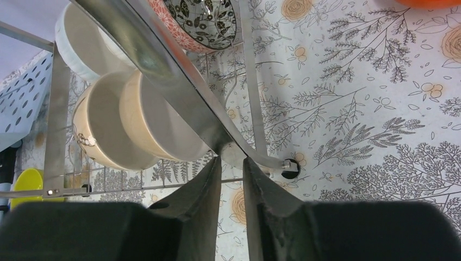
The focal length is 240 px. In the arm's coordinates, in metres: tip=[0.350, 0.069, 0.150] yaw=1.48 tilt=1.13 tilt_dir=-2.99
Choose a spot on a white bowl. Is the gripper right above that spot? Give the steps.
White bowl: pixel (90, 60)
Spot straight below the gripper: (233, 162)
Gap right in the image ≈ -0.202 m
Gap up in the image ≈ 0.131 m
Image right, in the arm's axes = (cos(yaw), sin(yaw)) = (cos(1.48), sin(1.48)) = (0.091, 0.996)
Image up, in the arm's axes = (-sin(yaw), cos(yaw)) = (-0.996, 0.091)
Move = gap right · image right + gap up · image up = -0.202 · (0.091, 0.996) + 0.131 · (-0.996, 0.091) = (-0.149, -0.189) m
Target = tip + move = (0.350, 0.069) + (-0.149, -0.189) = (0.201, -0.120) m
Length of the move = √((-0.149)² + (-0.189)²) = 0.241 m
Lined up (within 0.02 m)? 0.241 ≥ 0.02, so no
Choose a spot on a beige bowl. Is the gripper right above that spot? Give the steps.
Beige bowl: pixel (104, 142)
Spot straight below the gripper: (233, 162)
Gap right in the image ≈ -0.150 m
Gap up in the image ≈ 0.026 m
Image right, in the arm's axes = (cos(yaw), sin(yaw)) = (cos(1.48), sin(1.48)) = (0.091, 0.996)
Image up, in the arm's axes = (-sin(yaw), cos(yaw)) = (-0.996, 0.091)
Move = gap right · image right + gap up · image up = -0.150 · (0.091, 0.996) + 0.026 · (-0.996, 0.091) = (-0.040, -0.147) m
Target = tip + move = (0.350, 0.069) + (-0.040, -0.147) = (0.310, -0.078) m
Length of the move = √((-0.040)² + (-0.147)²) = 0.152 m
Lined up (within 0.02 m)? 0.152 ≥ 0.02, so no
